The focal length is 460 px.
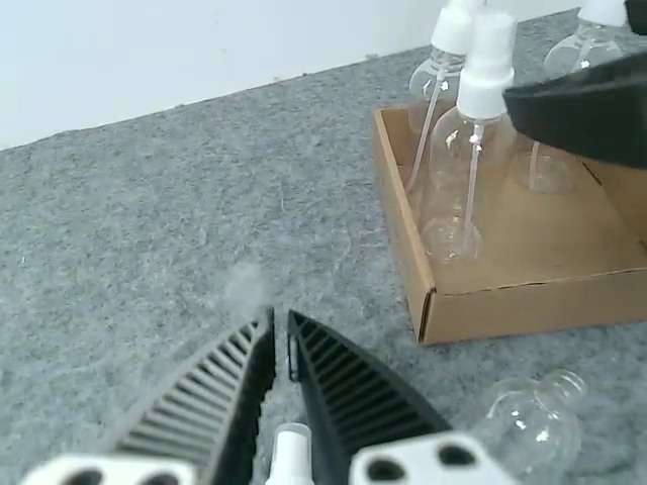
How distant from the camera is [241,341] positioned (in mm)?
109

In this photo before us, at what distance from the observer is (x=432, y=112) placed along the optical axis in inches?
10.49

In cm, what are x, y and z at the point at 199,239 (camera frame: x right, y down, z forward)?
(-8.5, -0.3, 31.8)

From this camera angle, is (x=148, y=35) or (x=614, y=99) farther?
(x=148, y=35)

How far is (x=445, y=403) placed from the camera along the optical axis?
0.229 m

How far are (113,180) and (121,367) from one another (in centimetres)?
17.6

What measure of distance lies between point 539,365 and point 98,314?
0.256 meters

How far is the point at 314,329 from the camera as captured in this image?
0.398 feet

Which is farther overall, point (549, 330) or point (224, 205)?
point (224, 205)

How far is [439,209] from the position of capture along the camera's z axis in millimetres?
278

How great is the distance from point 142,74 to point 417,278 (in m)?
0.324

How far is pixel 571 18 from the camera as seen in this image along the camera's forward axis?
0.479 meters

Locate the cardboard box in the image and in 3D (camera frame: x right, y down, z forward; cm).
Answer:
(505,308), at (8.9, 3.1, 22.2)

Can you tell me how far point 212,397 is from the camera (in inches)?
3.57

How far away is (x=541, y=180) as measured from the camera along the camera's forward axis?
1.047 ft

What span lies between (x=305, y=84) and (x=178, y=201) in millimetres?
182

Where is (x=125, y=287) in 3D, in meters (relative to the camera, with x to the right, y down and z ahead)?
(-0.127, 0.028, 0.296)

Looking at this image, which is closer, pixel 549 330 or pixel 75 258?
pixel 549 330
